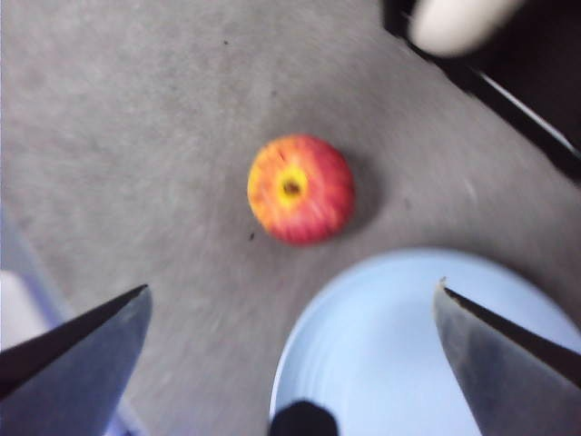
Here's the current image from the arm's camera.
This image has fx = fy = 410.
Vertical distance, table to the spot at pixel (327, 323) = 0.016 m
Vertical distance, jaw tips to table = 0.164 m
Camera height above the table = 0.297 m
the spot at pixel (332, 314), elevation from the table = 0.018 m
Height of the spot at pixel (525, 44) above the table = 0.025 m
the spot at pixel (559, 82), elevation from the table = 0.018 m
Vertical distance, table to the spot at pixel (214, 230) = 0.000 m
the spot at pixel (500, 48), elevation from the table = 0.028 m
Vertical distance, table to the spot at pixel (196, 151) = 0.000 m
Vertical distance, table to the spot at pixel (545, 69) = 0.021 m
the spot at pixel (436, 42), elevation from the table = 0.051 m
